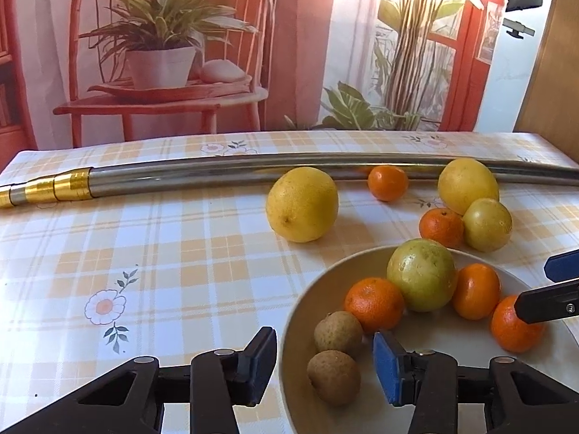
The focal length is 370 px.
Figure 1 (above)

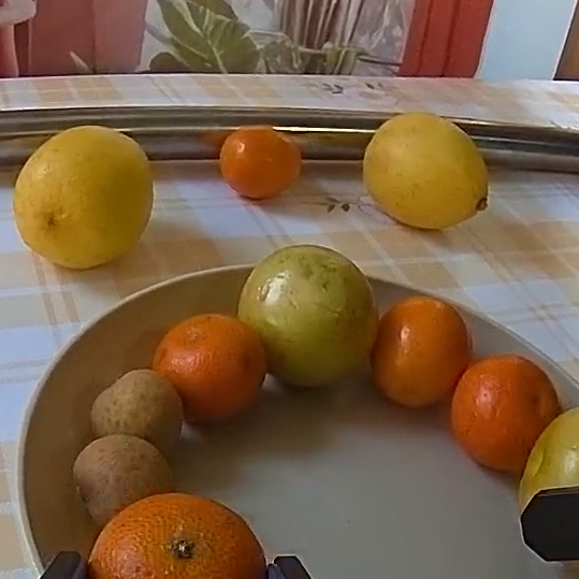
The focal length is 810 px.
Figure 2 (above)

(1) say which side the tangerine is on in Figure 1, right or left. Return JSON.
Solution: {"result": "right"}
